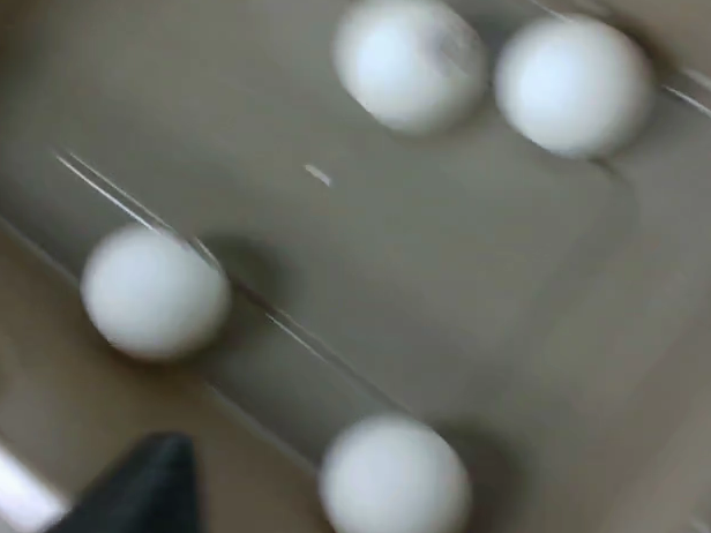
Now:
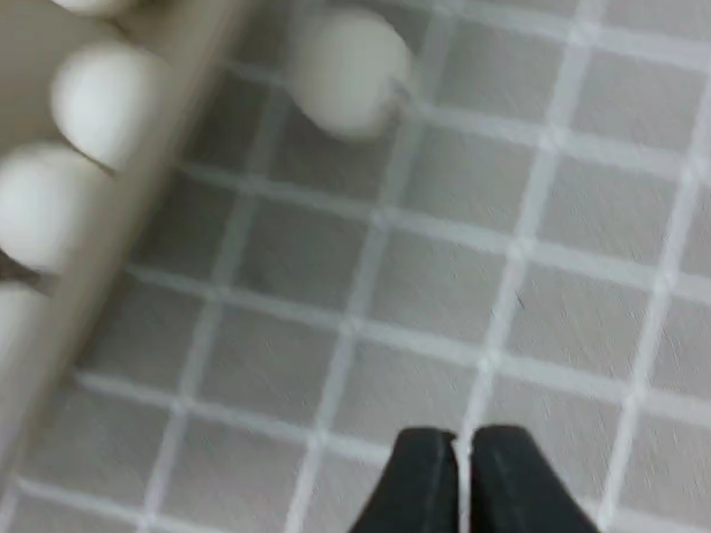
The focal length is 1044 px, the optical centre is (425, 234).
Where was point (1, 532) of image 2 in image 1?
out of view
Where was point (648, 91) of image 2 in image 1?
out of view
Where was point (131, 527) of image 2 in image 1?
out of view
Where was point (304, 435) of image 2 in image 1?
out of view
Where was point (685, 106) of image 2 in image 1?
out of view
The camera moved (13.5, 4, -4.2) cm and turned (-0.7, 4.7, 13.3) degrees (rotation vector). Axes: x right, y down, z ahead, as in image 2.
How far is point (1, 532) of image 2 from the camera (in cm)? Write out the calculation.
Same point in image 1: out of view, so can't triangulate
Depth by eye ≈ 35.1 cm
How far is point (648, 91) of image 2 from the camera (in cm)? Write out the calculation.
Same point in image 1: out of view, so can't triangulate
Depth by eye ≈ 34.5 cm
